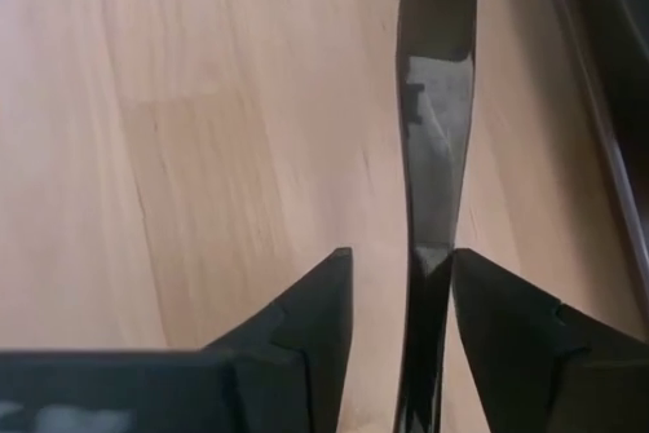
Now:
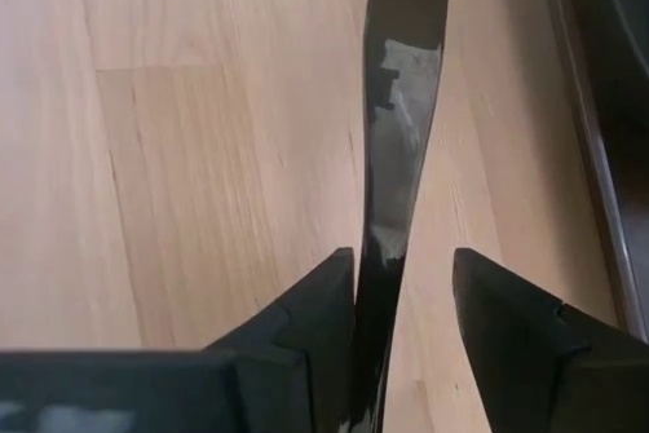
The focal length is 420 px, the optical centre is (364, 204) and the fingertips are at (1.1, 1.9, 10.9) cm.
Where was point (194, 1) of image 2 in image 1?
[210, 33]
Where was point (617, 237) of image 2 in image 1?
[637, 240]
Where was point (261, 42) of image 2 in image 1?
[276, 68]
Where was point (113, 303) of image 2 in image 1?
[138, 309]
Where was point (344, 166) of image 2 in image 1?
[360, 183]
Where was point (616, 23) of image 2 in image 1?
[625, 29]
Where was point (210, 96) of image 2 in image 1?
[228, 121]
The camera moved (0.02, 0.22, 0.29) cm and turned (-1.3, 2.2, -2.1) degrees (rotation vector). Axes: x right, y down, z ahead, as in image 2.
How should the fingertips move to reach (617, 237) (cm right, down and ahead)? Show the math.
In image 1: (637, 240)
Lens distortion: small
With the camera's turn undone = (637, 240) rotated by (1.3, -2.2, 2.1) degrees = (613, 239)
Disparity in x = 613 - 617 = -4 px, too small to triangulate
Estimated depth ≈ 17.1 cm
Right of the camera = (x - centre x) * depth / focal length = (617 - 364) * 17.1 / 420 = 10.3 cm
Down from the camera = (y - centre y) * depth / focal length = (237 - 204) * 17.1 / 420 = 1.3 cm
Offset = (right, down, depth) - fingertips = (10.3, 1.3, 17.1) - (1.1, 1.9, 10.9) = (9.2, -0.6, 6.2) cm
Between the fingers? no
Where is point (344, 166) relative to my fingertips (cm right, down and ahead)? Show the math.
In image 1: (360, 183)
Lens distortion: small
With the camera's turn undone = (360, 183) rotated by (1.3, -2.2, 2.1) degrees = (345, 173)
Disparity in y = 173 - 166 = 7 px, too small to triangulate
Estimated depth ≈ 16.1 cm
Right of the camera = (x - centre x) * depth / focal length = (344 - 364) * 16.1 / 420 = -0.8 cm
Down from the camera = (y - centre y) * depth / focal length = (166 - 204) * 16.1 / 420 = -1.5 cm
Offset = (right, down, depth) - fingertips = (-0.8, -1.5, 16.1) - (1.1, 1.9, 10.9) = (-1.9, -3.4, 5.2) cm
Between the fingers? no
